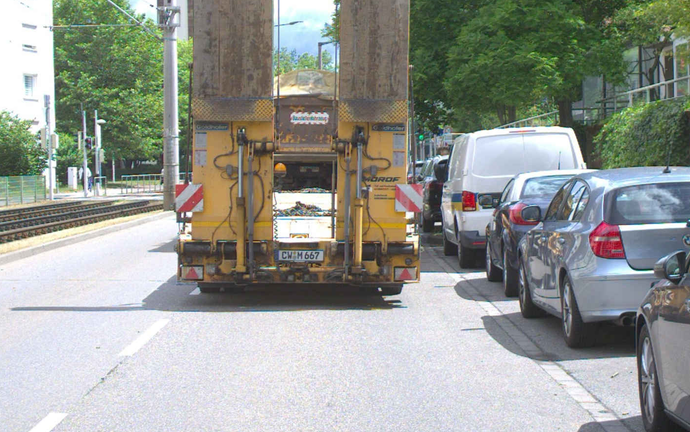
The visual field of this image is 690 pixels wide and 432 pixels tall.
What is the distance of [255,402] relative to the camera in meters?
10.8

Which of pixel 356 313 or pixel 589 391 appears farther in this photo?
pixel 356 313

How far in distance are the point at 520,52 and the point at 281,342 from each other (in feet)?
45.6

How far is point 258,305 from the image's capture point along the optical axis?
1788 cm

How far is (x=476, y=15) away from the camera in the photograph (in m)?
29.1

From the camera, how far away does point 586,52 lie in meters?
27.3

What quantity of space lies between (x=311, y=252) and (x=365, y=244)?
0.57 m

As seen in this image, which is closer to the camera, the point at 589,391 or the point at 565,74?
the point at 589,391

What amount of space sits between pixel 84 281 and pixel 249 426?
11164 mm

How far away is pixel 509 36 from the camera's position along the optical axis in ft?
90.7

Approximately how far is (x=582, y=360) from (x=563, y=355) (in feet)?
1.82

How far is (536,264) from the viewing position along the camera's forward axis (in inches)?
644

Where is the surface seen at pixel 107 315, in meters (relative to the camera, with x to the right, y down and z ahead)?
(-2.36, 0.98, 16.67)

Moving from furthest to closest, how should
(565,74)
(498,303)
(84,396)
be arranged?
(565,74) > (498,303) > (84,396)

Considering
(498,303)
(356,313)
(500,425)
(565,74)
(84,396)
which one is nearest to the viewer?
(500,425)

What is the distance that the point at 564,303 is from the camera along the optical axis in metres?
14.6

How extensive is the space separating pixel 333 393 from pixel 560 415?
1680mm

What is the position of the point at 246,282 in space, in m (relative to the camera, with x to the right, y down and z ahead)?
(-1.02, 0.68, 17.31)

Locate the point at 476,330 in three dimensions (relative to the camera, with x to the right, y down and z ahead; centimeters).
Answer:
(120, 104, 1544)

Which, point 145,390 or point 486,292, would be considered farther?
point 486,292

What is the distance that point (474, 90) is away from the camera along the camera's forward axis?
28156mm

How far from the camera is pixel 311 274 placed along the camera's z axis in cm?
1710

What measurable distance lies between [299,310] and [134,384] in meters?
5.83
